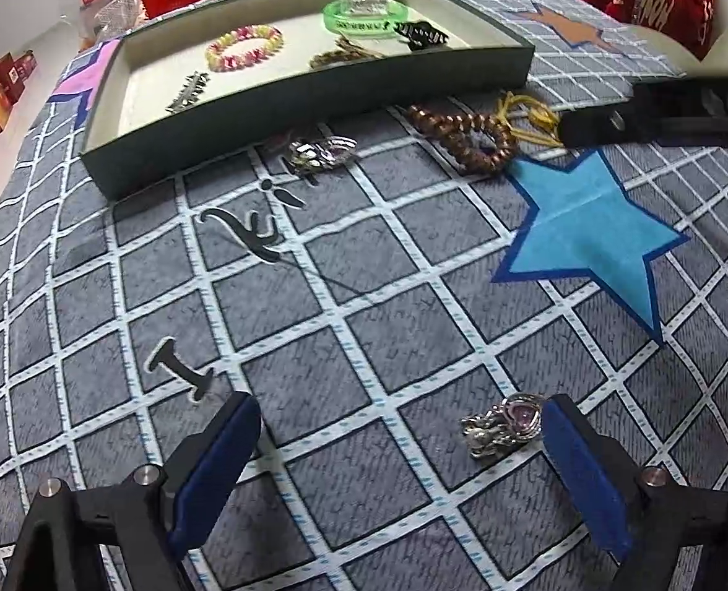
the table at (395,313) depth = 14.4cm
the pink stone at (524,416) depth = 12.3cm
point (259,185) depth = 17.6cm
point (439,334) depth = 14.0cm
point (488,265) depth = 15.5cm
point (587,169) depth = 18.8cm
